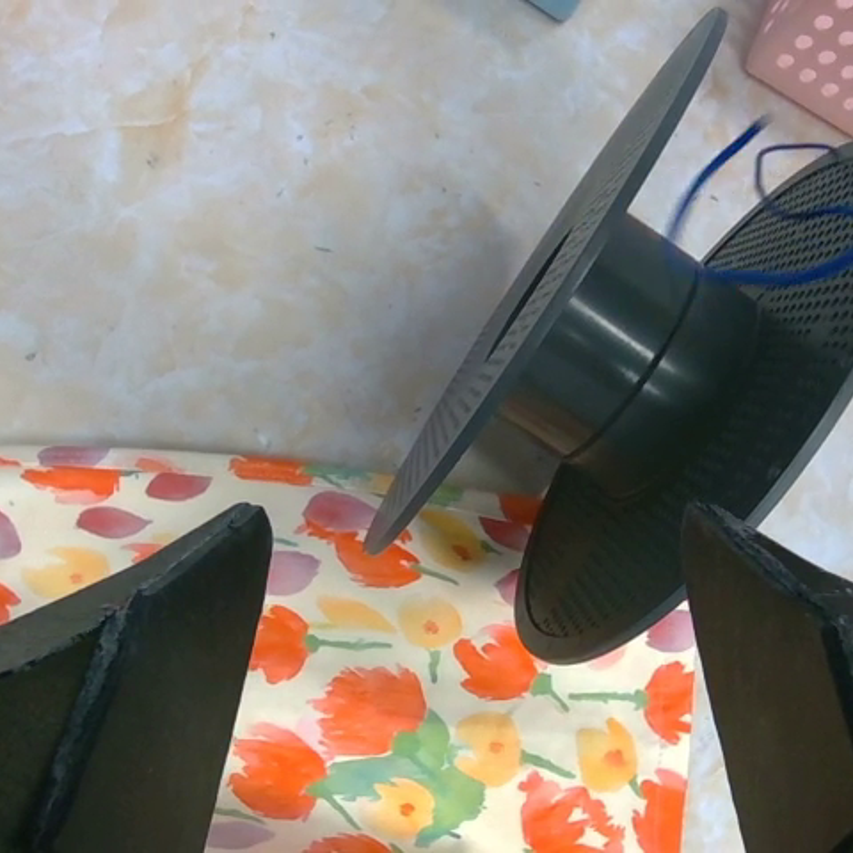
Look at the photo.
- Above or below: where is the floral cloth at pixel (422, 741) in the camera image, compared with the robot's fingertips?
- Below.
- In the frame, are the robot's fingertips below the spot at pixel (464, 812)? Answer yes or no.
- No.
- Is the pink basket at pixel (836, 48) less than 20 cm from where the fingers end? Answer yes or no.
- No.
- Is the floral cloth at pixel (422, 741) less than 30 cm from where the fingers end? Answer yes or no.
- Yes.
